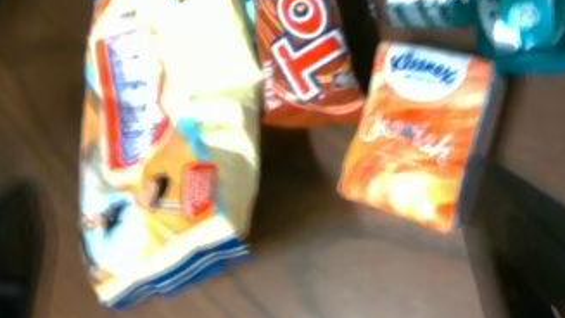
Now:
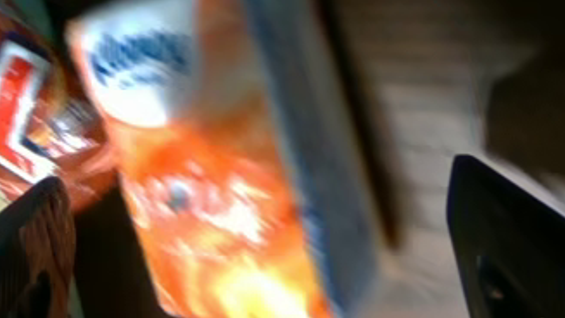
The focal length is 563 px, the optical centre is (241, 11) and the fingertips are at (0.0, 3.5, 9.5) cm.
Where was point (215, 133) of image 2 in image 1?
[447, 113]
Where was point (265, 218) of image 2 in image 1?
[450, 156]
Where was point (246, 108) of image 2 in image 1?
[471, 110]
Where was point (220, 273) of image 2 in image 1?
[407, 173]
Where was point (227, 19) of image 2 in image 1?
[483, 75]
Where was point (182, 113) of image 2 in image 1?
[433, 99]
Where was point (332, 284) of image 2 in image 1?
[460, 202]
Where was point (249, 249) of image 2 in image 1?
[434, 166]
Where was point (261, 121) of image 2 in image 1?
[473, 118]
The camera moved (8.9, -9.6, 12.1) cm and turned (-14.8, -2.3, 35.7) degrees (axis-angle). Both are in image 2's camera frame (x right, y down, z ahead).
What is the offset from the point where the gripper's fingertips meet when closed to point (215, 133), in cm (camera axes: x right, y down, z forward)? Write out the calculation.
Match in image 1: (447, 113)
Lens distortion: small
With the camera's turn undone = (447, 113) rotated by (14.8, 2.3, -35.7) degrees = (452, -175)
Parallax in y = -175 - 133 = -308 px
Pixels from centre = -175 - 11 = -186 px
Depth = (focal length * move down - pixels from centre * move ahead) / parallax = (563 * (-9.6) - (-186) * 12.1) / (-308) = (-5404.8 - (-2250.6)) / (-308) = -3154.2 / (-308) = 10.2 cm
Right of the camera = (x - centre x) * depth / focal length = (215 - 241) * 10.2 / 563 = -0.5 cm
Down from the camera = (y - centre y) * depth / focal length = (133 - 11) * 10.2 / 563 = 2.2 cm
From the fingertips = (right, down, depth) - fingertips = (-0.5, 2.2, 10.2) - (0.0, 3.5, 9.5) = (-0.5, -1.3, 0.7) cm
Would closing now pinch that exact spot? maybe
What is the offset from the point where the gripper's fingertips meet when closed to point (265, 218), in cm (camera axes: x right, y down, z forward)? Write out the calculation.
Match in image 1: (450, 156)
Lens distortion: small
With the camera's turn undone = (450, 156) rotated by (14.8, 2.3, -35.7) degrees = (476, -139)
Parallax in y = -139 - 218 = -357 px
Pixels from centre = -139 - 11 = -150 px
Depth = (focal length * move down - pixels from centre * move ahead) / parallax = (563 * (-9.6) - (-150) * 12.1) / (-357) = (-5404.8 - (-1815)) / (-357) = -3589.8 / (-357) = 10.1 cm
Right of the camera = (x - centre x) * depth / focal length = (265 - 241) * 10.1 / 563 = 0.4 cm
Down from the camera = (y - centre y) * depth / focal length = (218 - 11) * 10.1 / 563 = 3.7 cm
From the fingertips = (right, down, depth) - fingertips = (0.4, 3.7, 10.1) - (0.0, 3.5, 9.5) = (0.4, 0.2, 0.6) cm
Would closing now pinch that exact spot? yes
